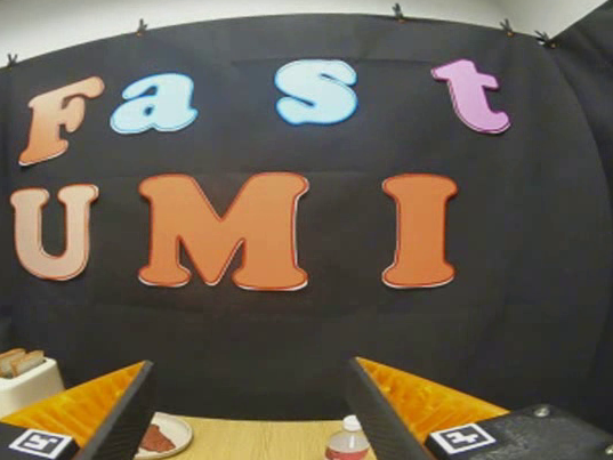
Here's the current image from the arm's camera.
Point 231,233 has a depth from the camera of 0.76 m.
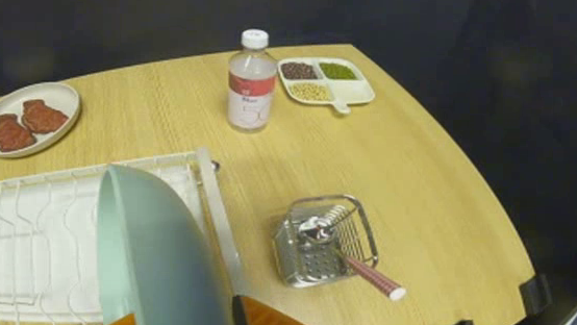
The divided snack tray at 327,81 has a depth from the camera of 0.56 m.
